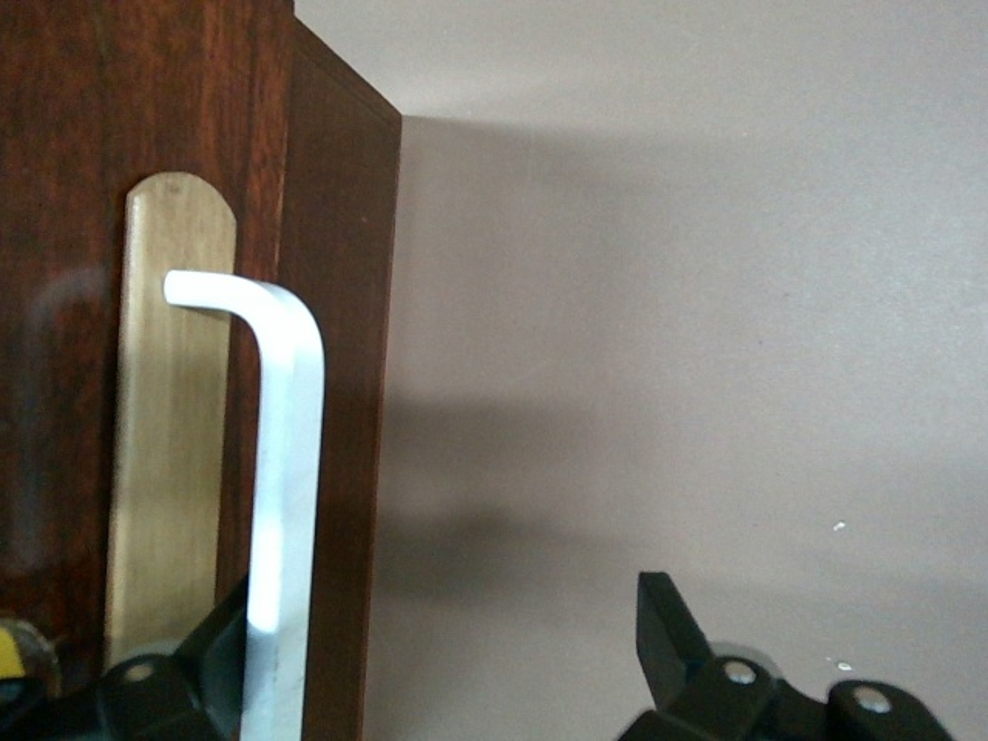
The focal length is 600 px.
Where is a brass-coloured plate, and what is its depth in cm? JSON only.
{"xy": [173, 355], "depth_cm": 13.6}
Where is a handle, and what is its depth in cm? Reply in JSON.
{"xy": [289, 343], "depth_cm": 12.1}
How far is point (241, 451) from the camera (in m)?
0.15
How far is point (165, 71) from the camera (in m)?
0.13
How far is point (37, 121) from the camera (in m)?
0.11
